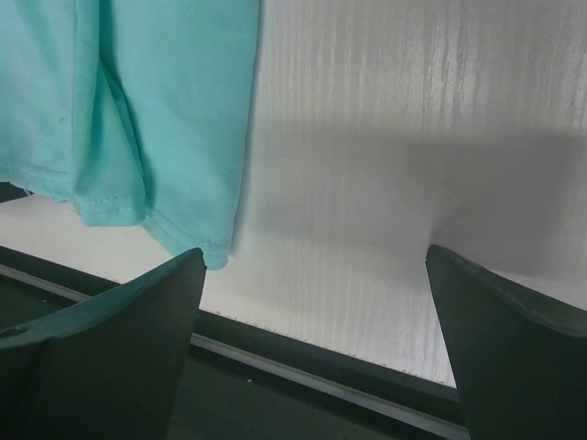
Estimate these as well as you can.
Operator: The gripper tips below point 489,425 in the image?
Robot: No
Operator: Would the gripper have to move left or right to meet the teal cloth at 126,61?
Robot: Left
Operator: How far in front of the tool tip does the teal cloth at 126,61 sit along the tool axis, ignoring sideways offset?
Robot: 3.3 inches
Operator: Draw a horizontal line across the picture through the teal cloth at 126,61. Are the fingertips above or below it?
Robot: Below
